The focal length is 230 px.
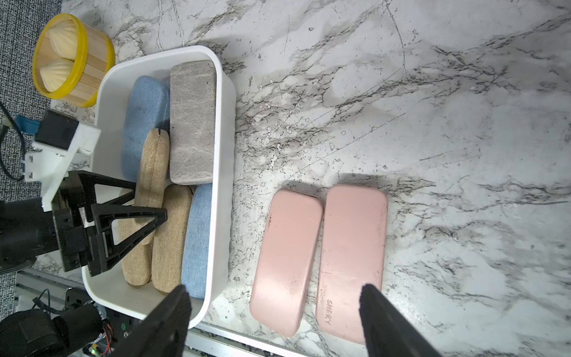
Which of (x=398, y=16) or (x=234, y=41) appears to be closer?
(x=398, y=16)

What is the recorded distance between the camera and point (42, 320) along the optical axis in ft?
1.113

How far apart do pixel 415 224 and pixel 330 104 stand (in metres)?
0.179

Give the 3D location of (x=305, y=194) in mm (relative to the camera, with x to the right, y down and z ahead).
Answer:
(27, 21, 321)

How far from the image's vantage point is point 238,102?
36.8 cm

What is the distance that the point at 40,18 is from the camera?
565 mm

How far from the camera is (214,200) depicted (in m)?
0.282

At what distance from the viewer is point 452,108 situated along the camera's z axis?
0.273 m

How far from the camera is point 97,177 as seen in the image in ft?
0.929

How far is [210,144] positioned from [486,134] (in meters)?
0.327

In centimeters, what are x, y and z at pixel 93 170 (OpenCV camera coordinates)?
(-31.4, -1.2, 35.4)

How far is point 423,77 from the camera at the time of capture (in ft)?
0.934

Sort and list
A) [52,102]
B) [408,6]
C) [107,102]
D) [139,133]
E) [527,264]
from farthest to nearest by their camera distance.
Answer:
[52,102] → [107,102] → [139,133] → [408,6] → [527,264]

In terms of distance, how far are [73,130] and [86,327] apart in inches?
14.05

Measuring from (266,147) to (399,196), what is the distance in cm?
19.2

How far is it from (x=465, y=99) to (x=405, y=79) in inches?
2.68

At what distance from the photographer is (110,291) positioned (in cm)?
34.5

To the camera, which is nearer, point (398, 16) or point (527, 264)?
point (527, 264)

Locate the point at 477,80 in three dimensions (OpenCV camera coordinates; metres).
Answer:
(0.219, -0.105, 0.267)

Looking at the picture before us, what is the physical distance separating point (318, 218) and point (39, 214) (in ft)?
1.007

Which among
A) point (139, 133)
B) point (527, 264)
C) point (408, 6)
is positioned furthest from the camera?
point (139, 133)

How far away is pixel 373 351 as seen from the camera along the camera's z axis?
8.8cm

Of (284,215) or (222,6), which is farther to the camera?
(222,6)
